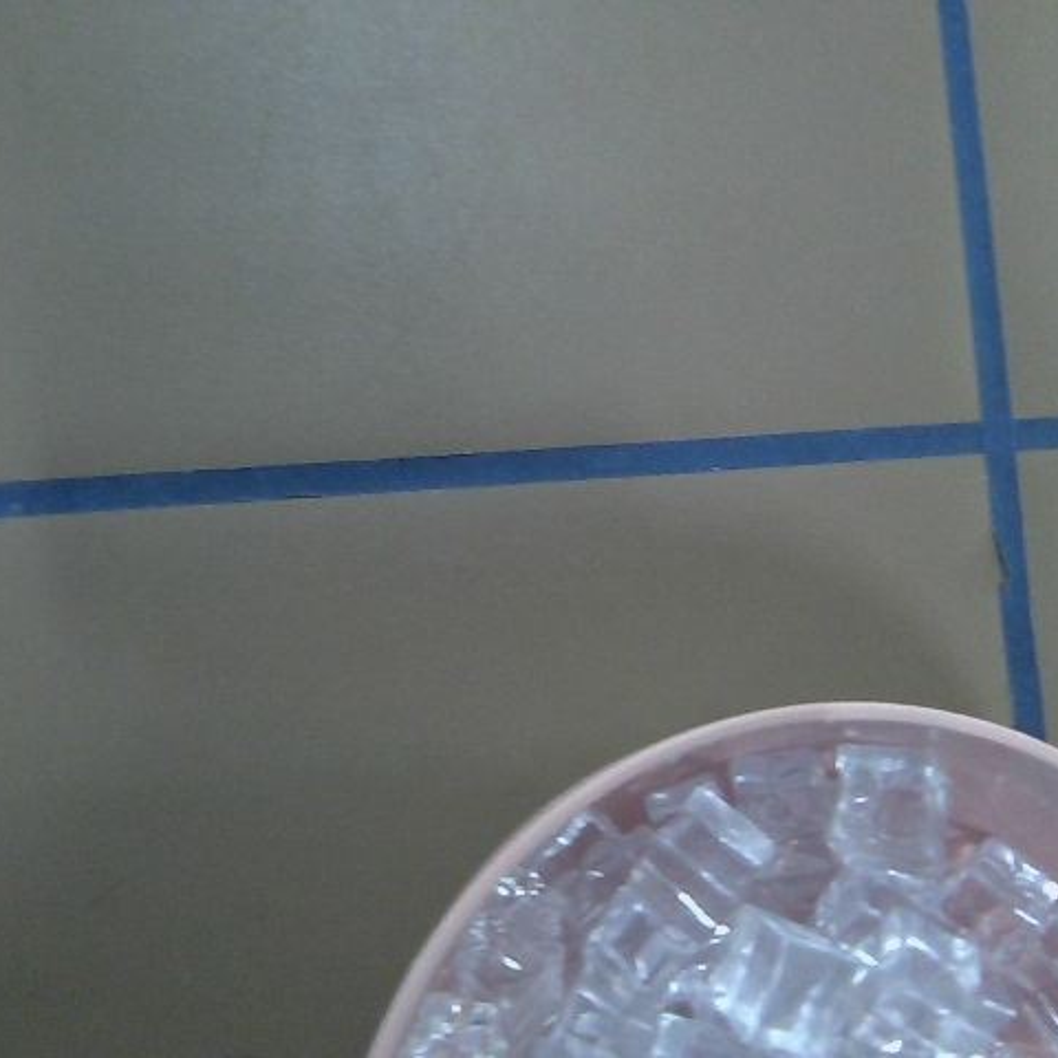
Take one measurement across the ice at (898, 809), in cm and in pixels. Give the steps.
Physical size ≈ 2.7 cm
Edge pixels: (838, 804), (946, 814)
Size in the image = √((946 − 838)² + (814 − 804)²) = 108 px
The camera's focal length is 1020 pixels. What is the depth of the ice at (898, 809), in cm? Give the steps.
Depth = focal length × physical size ÷ size in the image = 1020 × 2.7 ÷ 108 = 25.5 cm
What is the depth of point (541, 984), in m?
0.24
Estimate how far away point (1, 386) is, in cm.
28.7
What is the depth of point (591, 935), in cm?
24.3
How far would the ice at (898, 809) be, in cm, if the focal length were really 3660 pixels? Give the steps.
Depth = focal length × physical size ÷ size in the image = 3660 × 2.7 ÷ 108 = 91.5 cm
